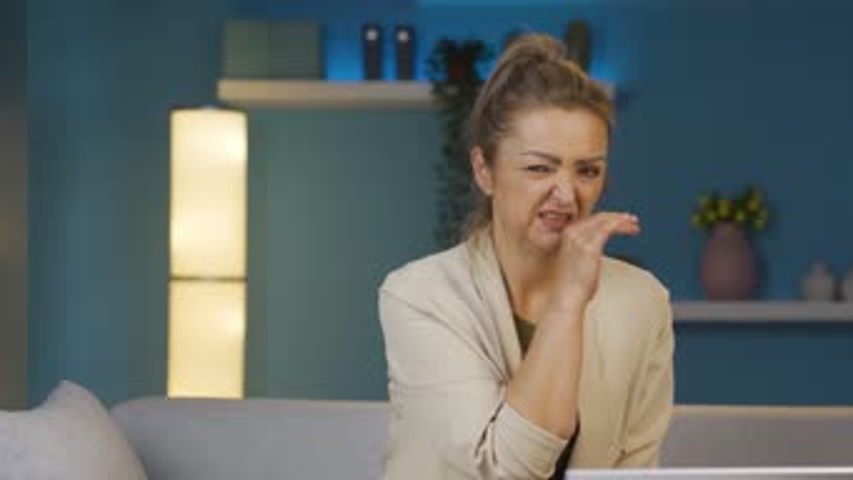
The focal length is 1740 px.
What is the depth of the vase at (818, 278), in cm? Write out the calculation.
Edges: (818, 260), (818, 302)
Real size ~ 14.1 cm
Size in pixels = 302 - 260 = 42 px
Depth = focal length * real size / size in pixels = 1740 * 14.1 / 42 = 584.1 cm
